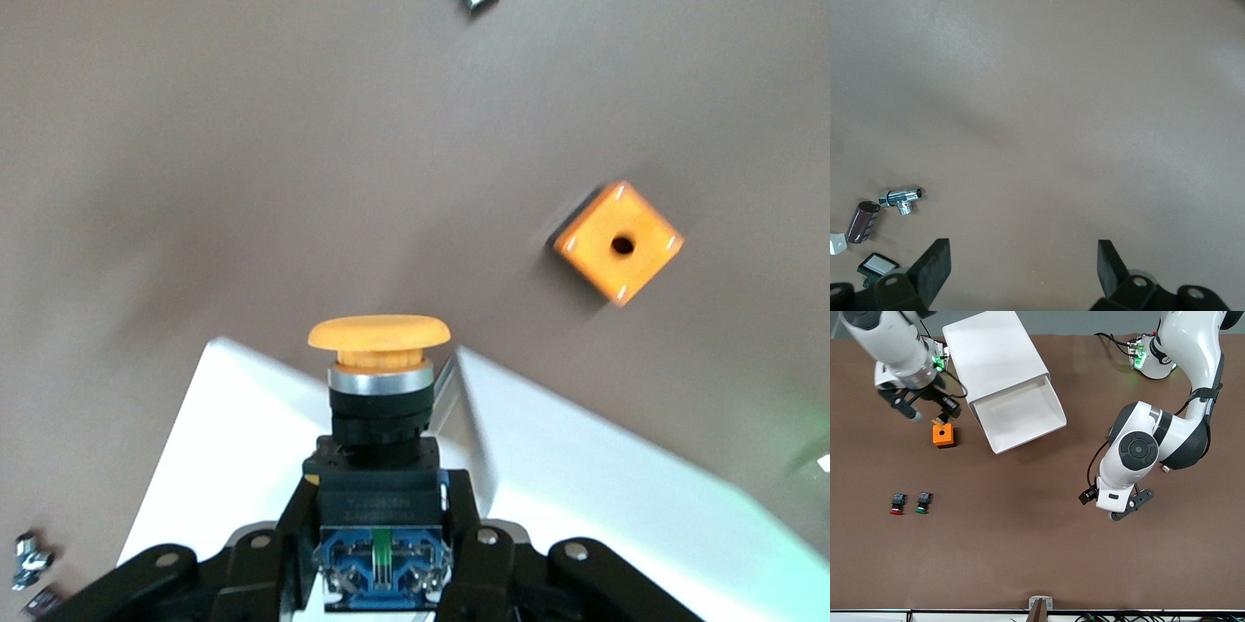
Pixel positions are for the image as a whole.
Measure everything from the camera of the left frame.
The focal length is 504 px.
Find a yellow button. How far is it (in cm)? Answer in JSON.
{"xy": [379, 339], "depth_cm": 13.3}
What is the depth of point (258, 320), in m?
0.52
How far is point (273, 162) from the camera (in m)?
0.48
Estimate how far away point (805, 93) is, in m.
0.46
